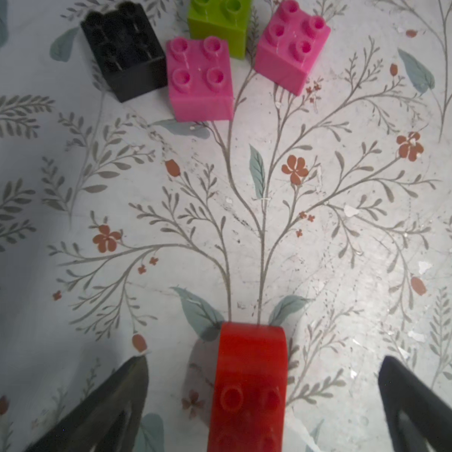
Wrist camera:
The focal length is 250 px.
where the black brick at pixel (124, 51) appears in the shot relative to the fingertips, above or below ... Above
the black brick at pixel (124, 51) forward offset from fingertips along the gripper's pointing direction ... 0.086m
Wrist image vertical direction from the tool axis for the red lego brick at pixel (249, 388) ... Down
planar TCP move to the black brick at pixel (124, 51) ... Left: 0.067m, up: 0.103m
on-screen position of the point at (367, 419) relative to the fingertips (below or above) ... Below
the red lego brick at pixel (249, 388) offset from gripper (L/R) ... Left: 0.004m
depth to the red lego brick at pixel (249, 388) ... 0.107m
